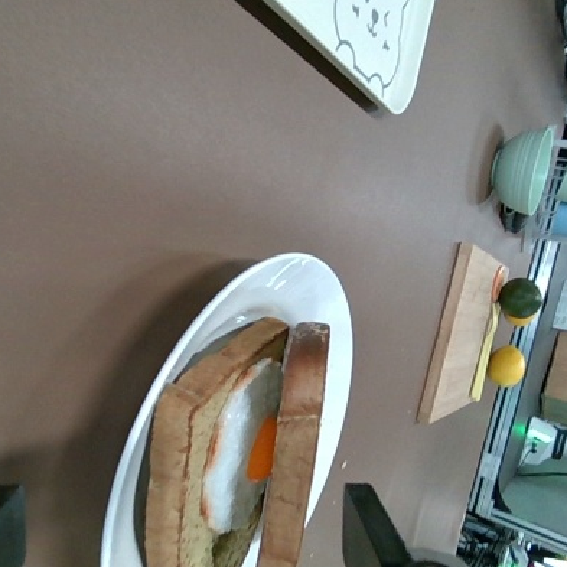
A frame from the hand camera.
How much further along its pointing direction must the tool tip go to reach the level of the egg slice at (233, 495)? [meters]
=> About 0.105 m.
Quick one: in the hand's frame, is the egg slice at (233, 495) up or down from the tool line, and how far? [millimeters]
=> Move the gripper 50 mm down.
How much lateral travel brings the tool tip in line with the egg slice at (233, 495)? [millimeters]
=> Probably 16 mm to the right.
